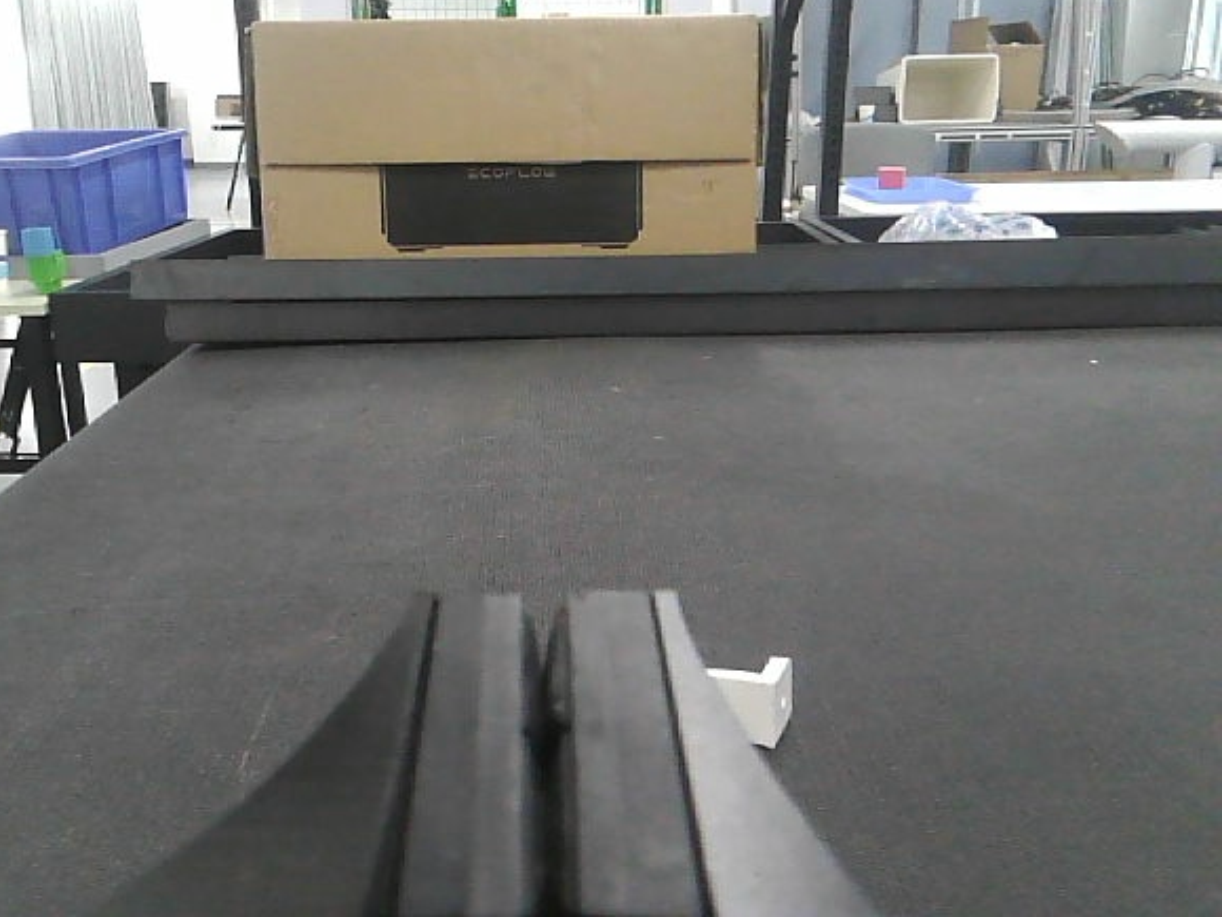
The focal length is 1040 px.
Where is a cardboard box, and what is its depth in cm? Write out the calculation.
Pixel: (578, 135)
Opposite edges: (259, 141), (754, 135)
Size in pixels = √((754 − 259)² + (141 − 135)²) = 495 px
Real size ≈ 45.3 cm
Distance from the camera = focal length × real size ÷ size in pixels = 1040 × 45.3 ÷ 495 = 95.2 cm
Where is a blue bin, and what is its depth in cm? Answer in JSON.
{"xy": [110, 188], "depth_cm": 155.7}
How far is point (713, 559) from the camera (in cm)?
52.3
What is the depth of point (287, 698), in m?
0.415
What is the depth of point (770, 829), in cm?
7.6
